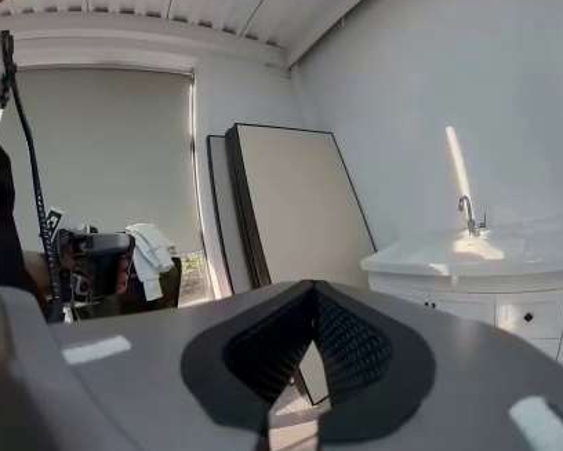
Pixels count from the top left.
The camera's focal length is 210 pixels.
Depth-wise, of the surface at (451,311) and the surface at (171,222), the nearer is the surface at (451,311).
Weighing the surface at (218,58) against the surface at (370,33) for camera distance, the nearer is the surface at (370,33).
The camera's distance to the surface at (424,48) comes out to 0.9 meters.
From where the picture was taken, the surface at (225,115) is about 1.7 meters away.
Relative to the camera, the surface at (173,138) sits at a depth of 1.7 meters.
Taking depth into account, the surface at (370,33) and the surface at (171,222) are 2.3 meters apart.
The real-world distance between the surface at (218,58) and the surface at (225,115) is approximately 0.6 meters.
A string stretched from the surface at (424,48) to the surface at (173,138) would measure 2.1 meters.
